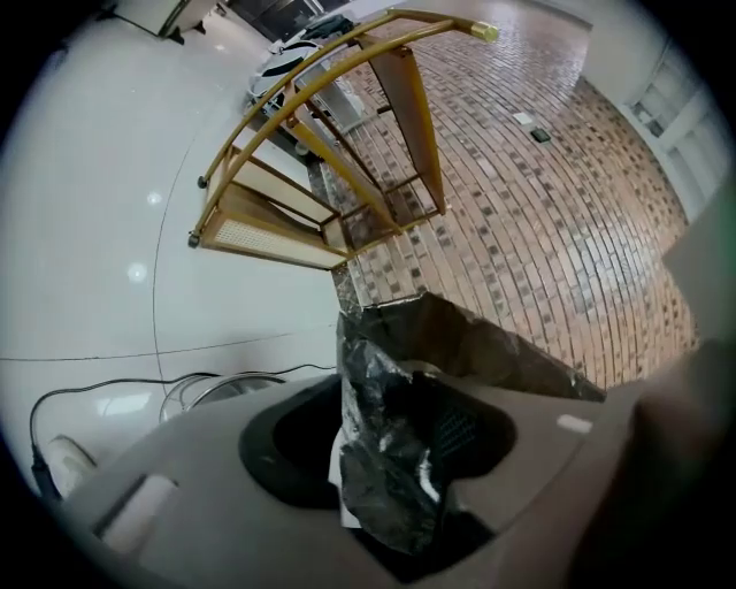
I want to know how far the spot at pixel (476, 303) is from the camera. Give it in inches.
approximately 27.0 inches

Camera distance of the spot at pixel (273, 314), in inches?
approximately 22.1 inches

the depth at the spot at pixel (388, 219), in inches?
approximately 24.2 inches

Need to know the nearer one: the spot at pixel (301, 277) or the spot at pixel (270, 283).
the spot at pixel (270, 283)

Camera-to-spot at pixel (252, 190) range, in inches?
approximately 21.9 inches

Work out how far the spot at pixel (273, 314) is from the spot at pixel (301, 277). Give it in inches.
approximately 9.6 inches

